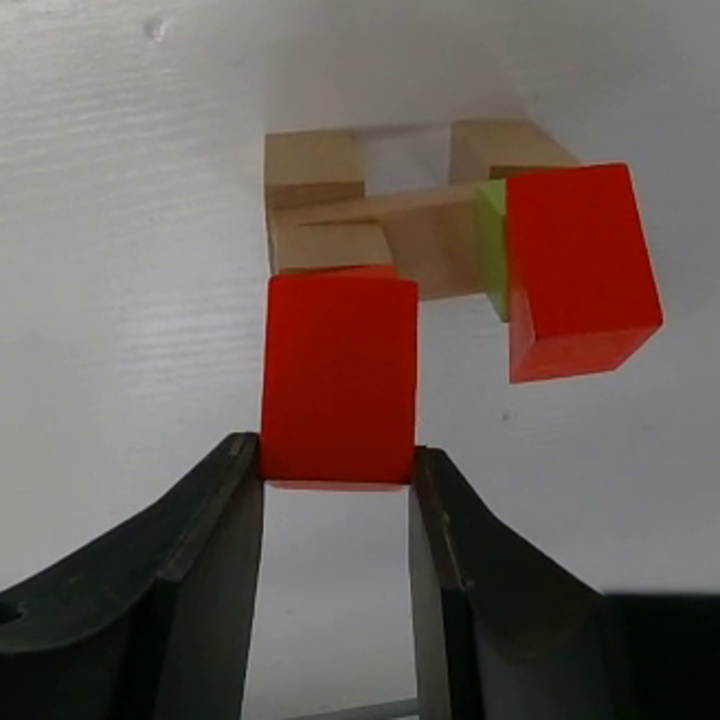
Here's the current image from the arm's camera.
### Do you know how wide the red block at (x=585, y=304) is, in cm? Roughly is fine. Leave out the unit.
3

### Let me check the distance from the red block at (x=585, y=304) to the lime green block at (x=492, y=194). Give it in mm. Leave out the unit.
34

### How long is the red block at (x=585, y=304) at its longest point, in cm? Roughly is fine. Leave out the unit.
4

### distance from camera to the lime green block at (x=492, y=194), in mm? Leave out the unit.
182

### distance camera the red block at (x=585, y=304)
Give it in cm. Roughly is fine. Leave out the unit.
16

